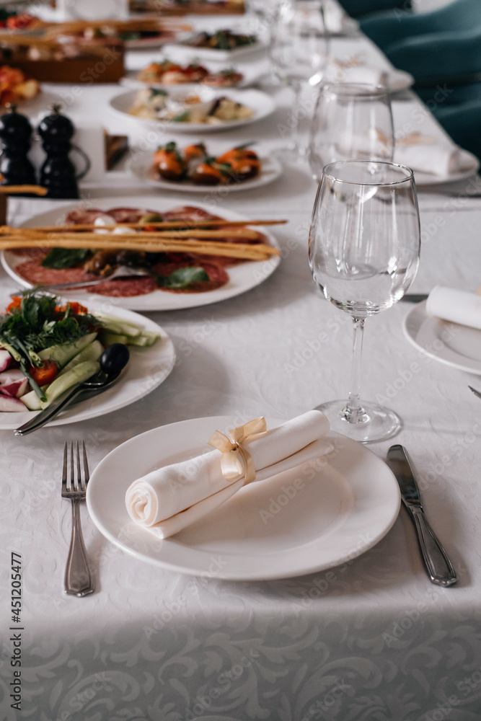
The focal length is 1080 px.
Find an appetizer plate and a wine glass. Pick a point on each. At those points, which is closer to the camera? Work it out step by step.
Appetizer plate: at (240, 522), depth ≈ 75.4 cm
Wine glass: at (363, 264), depth ≈ 83.0 cm
Comparison: 75.4 < 83.0
Closer: appetizer plate
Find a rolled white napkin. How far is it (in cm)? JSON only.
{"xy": [208, 481], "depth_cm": 74.4}
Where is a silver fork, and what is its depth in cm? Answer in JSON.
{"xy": [76, 541], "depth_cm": 75.1}
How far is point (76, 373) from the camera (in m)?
0.899
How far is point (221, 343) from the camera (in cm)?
105.5
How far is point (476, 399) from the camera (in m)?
0.955
